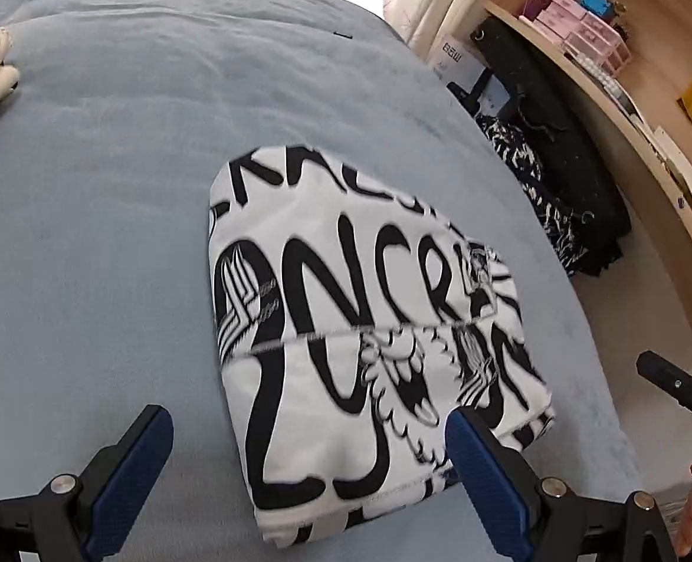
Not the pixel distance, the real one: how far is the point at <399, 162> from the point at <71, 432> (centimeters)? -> 45.4 centimeters
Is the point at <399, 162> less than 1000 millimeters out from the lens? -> yes
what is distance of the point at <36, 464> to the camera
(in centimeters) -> 13.4 centimeters
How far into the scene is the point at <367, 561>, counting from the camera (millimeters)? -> 195 millimeters
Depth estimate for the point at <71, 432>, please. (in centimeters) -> 15.9 centimeters
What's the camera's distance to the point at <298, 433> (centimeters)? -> 19.7 centimeters
